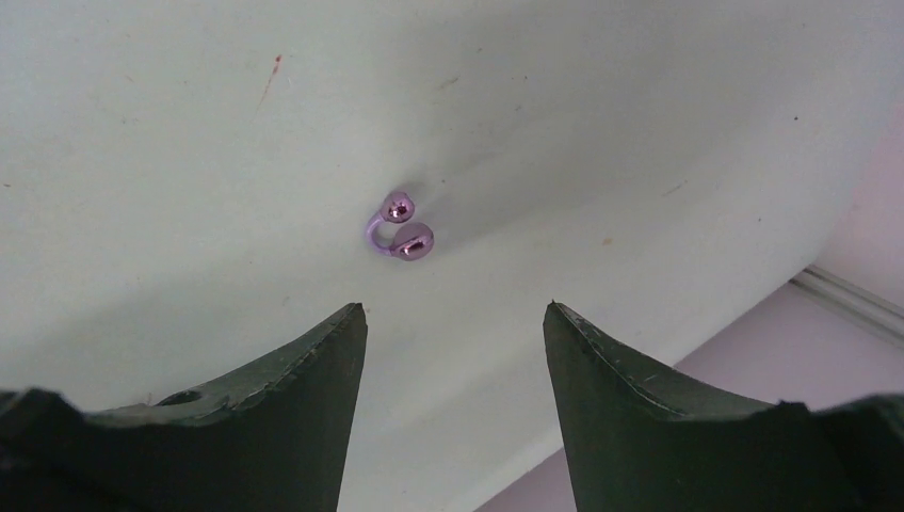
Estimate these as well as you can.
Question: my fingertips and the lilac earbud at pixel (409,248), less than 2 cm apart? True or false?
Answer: False.

